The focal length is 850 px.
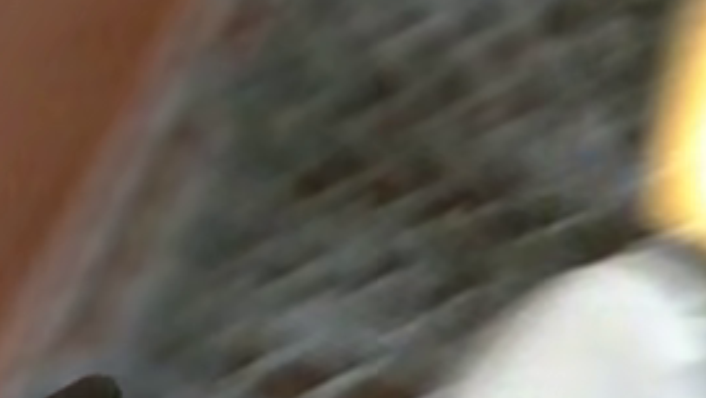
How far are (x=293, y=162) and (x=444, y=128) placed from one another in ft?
0.346

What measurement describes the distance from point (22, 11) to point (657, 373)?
46.6 centimetres

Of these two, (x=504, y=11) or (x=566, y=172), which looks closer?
(x=566, y=172)

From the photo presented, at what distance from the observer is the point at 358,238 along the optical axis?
0.505m

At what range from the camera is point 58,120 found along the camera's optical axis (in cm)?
62.2

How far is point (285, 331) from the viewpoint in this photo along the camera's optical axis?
0.504m

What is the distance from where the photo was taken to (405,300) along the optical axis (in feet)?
1.539

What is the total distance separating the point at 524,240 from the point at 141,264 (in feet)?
0.736

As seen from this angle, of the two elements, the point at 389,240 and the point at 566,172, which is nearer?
the point at 566,172

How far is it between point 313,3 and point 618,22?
0.228m

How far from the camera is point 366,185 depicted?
517 millimetres

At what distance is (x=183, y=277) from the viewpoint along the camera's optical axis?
54.2 cm

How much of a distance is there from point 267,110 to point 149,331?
6.09 inches

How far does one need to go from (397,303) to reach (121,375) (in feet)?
0.541

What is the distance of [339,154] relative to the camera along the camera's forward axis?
0.538 metres

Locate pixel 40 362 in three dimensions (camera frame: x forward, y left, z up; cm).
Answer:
(49.4, 15.7, -8.3)

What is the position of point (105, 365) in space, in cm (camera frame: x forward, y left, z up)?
(51.9, 13.1, -9.0)

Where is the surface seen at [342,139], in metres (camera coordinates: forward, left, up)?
(0.544, 0.004, 0.038)

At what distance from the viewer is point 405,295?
0.471m

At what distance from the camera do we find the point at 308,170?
1.791 ft
